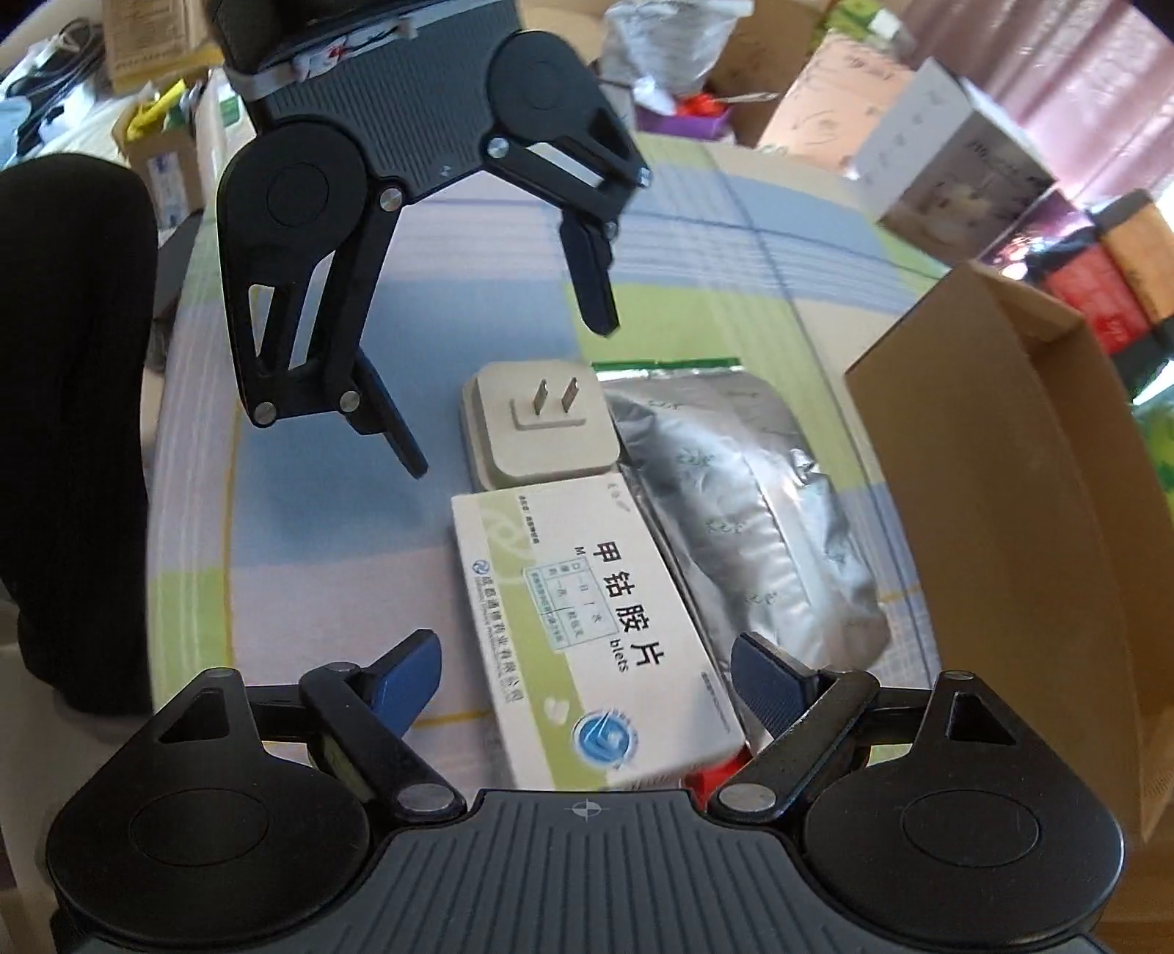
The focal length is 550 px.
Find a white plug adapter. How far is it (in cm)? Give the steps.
Location: (540, 434)
Edges: (463, 431), (608, 409)
Size in pixels = √((608 − 463)² + (431 − 409)²) = 147 px
Real size ≈ 5.6 cm
Distance = focal length × real size ÷ size in pixels = 550 × 5.6 ÷ 147 = 21.0 cm
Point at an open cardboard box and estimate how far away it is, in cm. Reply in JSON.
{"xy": [1028, 478], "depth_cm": 20.1}
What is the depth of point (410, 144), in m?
0.106
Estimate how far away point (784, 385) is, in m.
0.294
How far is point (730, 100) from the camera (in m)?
0.885
